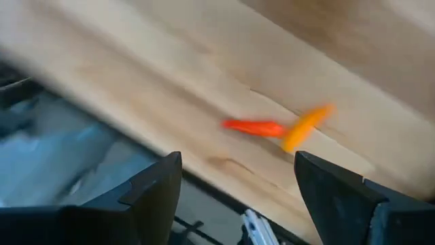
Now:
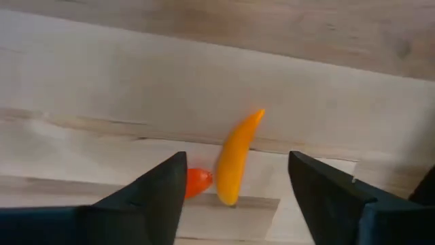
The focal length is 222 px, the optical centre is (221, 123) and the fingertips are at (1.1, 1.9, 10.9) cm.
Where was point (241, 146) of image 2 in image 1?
[310, 122]
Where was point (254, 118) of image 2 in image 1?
[325, 109]
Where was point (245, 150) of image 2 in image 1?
[312, 125]
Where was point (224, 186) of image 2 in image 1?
[290, 141]
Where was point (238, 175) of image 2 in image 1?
[300, 139]
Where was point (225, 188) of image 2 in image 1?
[290, 143]
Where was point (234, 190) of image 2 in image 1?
[293, 146]
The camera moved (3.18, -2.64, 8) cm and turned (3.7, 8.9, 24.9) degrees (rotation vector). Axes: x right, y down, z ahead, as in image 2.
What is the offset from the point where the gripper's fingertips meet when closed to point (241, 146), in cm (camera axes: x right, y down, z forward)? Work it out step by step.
Same point in image 1: (310, 122)
Lens distortion: small
Without the rotation = (310, 122) rotated by (-3.7, -8.9, -24.9) degrees = (268, 107)
Shift in y = 107 - 146 = -39 px
Pixels from centre = 107 - 123 = -16 px
Depth = (focal length × move down - pixels from centre × move ahead) / shift = (222 × (-2.64) - (-16) × 8) / (-39) = (-586.08 - (-128)) / (-39) = -458.08 / (-39) = 11.7 cm
Right of the camera = (x - centre x) × depth / focal length = (241 - 221) × 11.7 / 222 = 1.1 cm
Down from the camera = (y - centre y) × depth / focal length = (146 - 123) × 11.7 / 222 = 1.2 cm
From the fingertips = (right, down, depth) - fingertips = (1.1, 1.2, 11.7) - (1.1, 1.9, 10.9) = (0.0, -0.7, 0.8) cm
Is that point where the fingertips would close? maybe
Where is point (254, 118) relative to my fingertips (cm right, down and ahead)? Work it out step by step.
Same point in image 1: (325, 109)
Lens distortion: small
Without the rotation = (325, 109) rotated by (-3.7, -8.9, -24.9) degrees = (275, 91)
Shift in y = 91 - 118 = -27 px
Pixels from centre = 91 - 123 = -32 px
Depth = (focal length × move down - pixels from centre × move ahead) / shift = (222 × (-2.64) - (-32) × 8) / (-27) = (-586.08 - (-256)) / (-27) = -330.08 / (-27) = 12.2 cm
Right of the camera = (x - centre x) × depth / focal length = (254 - 221) × 12.2 / 222 = 1.8 cm
Down from the camera = (y - centre y) × depth / focal length = (118 - 123) × 12.2 / 222 = -0.3 cm
From the fingertips = (right, down, depth) - fingertips = (1.8, -0.3, 12.2) - (1.1, 1.9, 10.9) = (0.7, -2.2, 1.3) cm
Is that point where the fingertips would close? no
